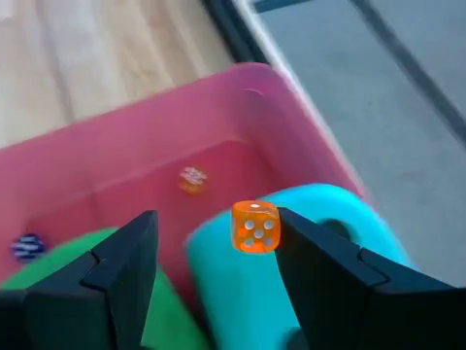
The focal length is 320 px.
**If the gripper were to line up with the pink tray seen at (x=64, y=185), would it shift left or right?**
Left, judging by the image.

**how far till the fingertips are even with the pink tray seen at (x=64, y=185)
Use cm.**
Something like 8.5 centimetres.

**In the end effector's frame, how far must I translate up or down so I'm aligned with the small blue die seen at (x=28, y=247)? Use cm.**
It's 5.1 centimetres down.

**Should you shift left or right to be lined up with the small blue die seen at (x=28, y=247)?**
Hmm, left.

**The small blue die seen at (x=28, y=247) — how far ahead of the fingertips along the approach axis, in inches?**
Something like 2.5 inches.

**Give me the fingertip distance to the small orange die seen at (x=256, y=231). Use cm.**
About 1.4 centimetres.

